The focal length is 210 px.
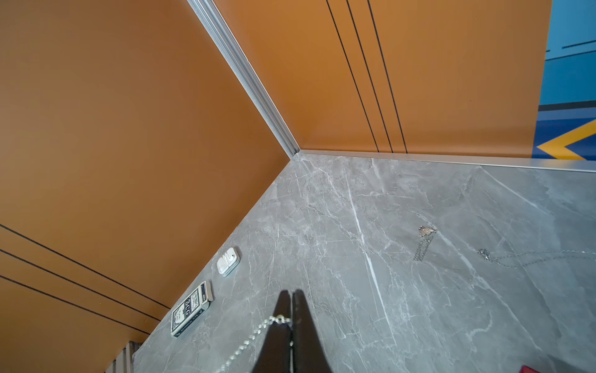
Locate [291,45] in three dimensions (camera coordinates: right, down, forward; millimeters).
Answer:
(-1, -308, 504)

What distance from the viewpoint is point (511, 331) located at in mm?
232

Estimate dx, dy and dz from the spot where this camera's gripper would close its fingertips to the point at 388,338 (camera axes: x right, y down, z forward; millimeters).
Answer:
(131, 147, 188)

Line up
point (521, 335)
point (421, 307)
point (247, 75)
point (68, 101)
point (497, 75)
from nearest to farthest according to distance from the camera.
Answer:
point (521, 335)
point (421, 307)
point (497, 75)
point (68, 101)
point (247, 75)

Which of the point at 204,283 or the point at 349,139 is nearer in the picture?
the point at 204,283

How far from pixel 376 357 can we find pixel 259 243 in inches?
13.36

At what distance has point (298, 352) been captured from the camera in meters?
0.062

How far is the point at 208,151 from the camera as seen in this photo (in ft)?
2.063

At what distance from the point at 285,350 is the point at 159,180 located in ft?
2.002

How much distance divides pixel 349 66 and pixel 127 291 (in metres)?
0.753

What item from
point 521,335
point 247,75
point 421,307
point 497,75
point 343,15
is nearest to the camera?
point 521,335

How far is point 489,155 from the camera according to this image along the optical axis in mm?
400

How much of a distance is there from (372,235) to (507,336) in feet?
0.645

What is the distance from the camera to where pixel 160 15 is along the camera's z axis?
51.8cm

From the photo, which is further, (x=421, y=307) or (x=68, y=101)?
(x=68, y=101)

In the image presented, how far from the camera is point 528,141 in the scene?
34.7cm

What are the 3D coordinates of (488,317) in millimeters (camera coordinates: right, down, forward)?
(235, 151, 248)

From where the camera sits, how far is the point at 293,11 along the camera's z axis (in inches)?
17.39

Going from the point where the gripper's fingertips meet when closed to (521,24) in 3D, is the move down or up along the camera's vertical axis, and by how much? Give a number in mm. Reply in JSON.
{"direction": "up", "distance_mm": 238}

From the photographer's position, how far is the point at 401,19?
1.108 ft

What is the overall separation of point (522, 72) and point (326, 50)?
0.324 meters

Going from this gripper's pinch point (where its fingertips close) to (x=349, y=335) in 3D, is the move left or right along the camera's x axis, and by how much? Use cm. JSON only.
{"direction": "right", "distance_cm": 8.6}

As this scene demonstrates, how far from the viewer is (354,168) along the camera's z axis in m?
0.546

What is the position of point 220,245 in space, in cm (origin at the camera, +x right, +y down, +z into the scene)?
(-23.3, 19.2, 68.4)

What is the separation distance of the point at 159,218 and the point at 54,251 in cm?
20.0

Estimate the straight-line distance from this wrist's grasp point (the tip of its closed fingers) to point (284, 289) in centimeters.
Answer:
35.7

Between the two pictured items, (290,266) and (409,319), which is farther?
(290,266)
